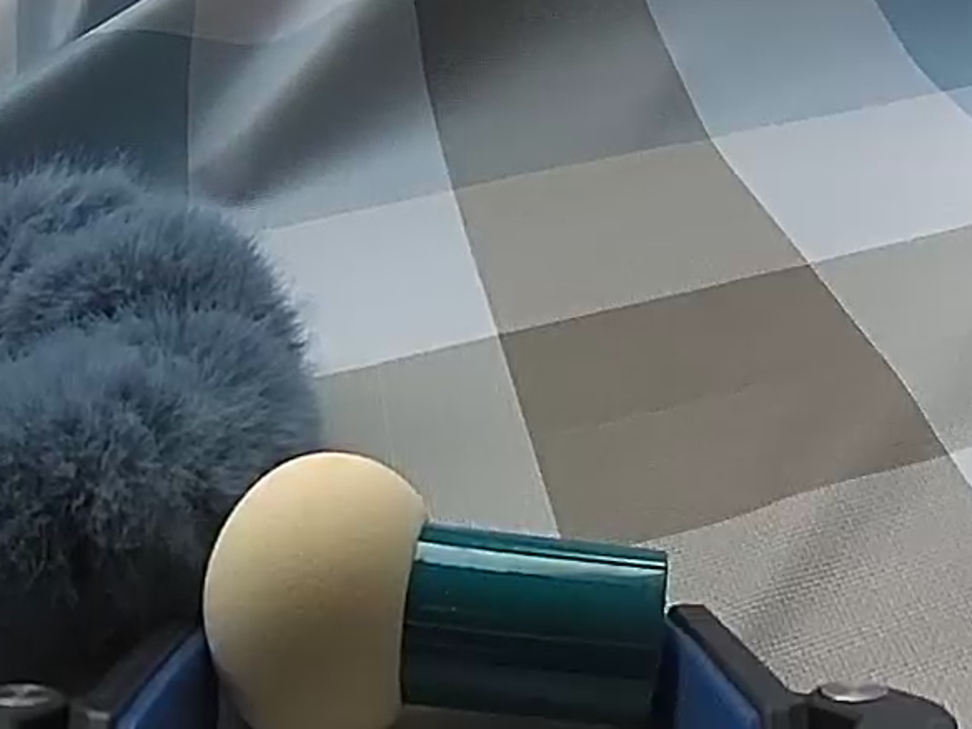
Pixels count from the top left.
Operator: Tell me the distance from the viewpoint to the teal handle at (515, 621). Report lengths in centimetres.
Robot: 13.6 centimetres.
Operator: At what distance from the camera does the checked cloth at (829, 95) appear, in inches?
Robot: 11.4 inches.
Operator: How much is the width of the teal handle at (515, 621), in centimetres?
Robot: 2.0 centimetres.
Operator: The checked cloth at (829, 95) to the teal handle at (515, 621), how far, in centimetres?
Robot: 19.8 centimetres.
